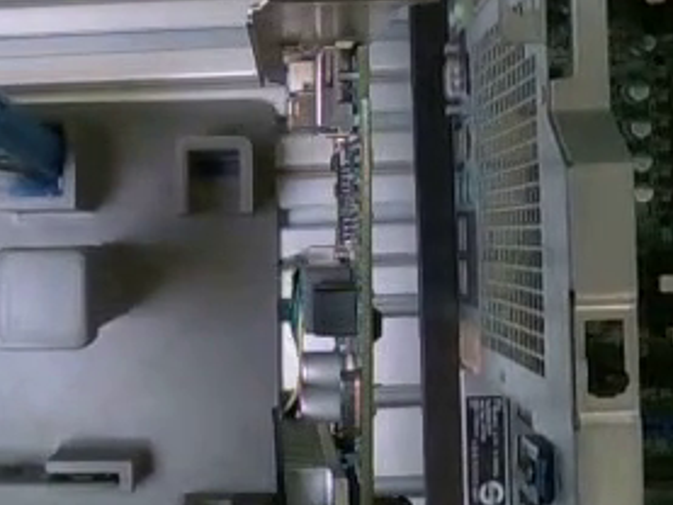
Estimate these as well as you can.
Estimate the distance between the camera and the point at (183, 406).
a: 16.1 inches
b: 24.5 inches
a
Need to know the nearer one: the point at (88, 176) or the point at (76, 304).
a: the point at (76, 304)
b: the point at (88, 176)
a
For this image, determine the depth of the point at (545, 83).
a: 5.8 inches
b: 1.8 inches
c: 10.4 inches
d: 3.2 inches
c
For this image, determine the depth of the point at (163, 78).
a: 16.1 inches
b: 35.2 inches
a
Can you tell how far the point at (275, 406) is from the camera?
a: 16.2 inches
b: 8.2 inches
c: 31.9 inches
a
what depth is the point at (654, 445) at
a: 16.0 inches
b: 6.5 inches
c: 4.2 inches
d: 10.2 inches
a
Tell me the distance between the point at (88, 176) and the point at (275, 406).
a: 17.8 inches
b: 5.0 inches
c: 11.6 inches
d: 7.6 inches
b
